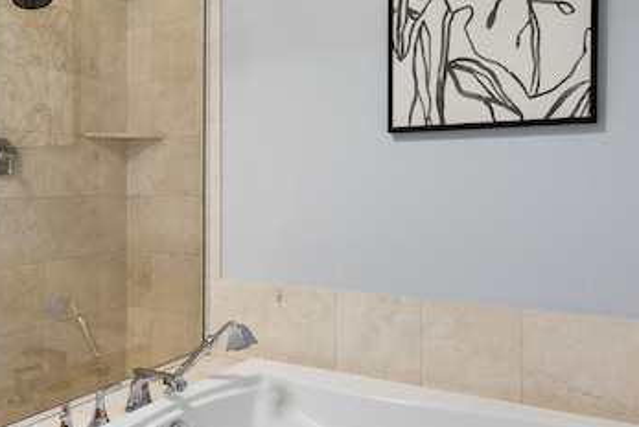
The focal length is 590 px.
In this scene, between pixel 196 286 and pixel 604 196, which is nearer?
pixel 604 196

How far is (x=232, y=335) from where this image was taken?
170 centimetres

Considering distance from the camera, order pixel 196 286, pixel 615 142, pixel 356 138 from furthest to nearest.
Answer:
pixel 196 286 > pixel 356 138 > pixel 615 142

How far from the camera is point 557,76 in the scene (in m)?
1.52

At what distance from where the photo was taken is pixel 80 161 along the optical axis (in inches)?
76.4

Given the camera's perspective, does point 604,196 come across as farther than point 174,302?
No

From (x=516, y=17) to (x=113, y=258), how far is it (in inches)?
58.7

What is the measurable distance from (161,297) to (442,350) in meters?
1.02

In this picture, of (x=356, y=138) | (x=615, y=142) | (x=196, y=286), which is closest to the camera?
(x=615, y=142)

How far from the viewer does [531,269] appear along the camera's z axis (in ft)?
5.29

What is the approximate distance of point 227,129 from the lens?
211cm

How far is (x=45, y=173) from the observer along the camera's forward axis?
6.07 ft

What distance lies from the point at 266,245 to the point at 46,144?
2.50 feet

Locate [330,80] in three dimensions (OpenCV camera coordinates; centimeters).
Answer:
(4, -43, 189)

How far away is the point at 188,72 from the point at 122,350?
998 mm

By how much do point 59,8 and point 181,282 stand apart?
101 centimetres

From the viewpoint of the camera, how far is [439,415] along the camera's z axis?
159 cm

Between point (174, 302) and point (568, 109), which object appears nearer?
point (568, 109)

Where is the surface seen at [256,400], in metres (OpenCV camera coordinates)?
(-0.19, 0.56, 1.82)

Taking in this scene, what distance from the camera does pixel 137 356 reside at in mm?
2073

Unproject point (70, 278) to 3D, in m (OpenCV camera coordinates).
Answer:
(-0.80, 0.21, 1.94)

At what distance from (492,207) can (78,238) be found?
1309mm

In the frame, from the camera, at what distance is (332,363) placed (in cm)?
193
